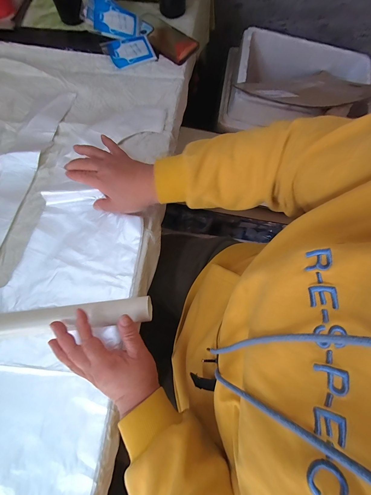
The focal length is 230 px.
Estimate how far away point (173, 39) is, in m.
0.517
